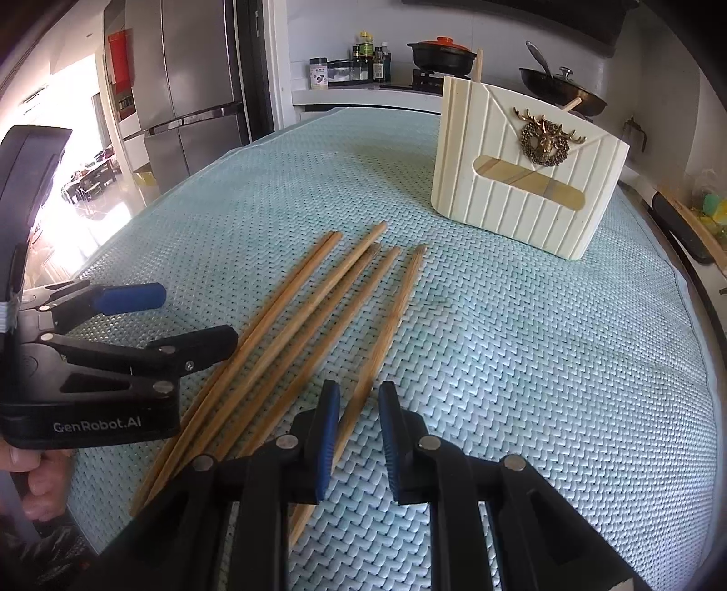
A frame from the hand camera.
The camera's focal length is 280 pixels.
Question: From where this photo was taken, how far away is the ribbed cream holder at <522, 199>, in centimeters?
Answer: It's 18.2 centimeters away.

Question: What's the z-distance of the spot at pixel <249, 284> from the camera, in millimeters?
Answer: It's 181 millimeters away.

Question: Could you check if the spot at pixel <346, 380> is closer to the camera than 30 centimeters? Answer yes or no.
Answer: Yes

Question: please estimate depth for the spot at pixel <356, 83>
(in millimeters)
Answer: Roughly 740 millimeters.

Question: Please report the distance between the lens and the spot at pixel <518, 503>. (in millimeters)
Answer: Approximately 48 millimeters.

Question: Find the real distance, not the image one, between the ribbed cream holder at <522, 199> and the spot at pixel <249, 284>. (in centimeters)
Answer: About 21.8 centimeters, straight-line.

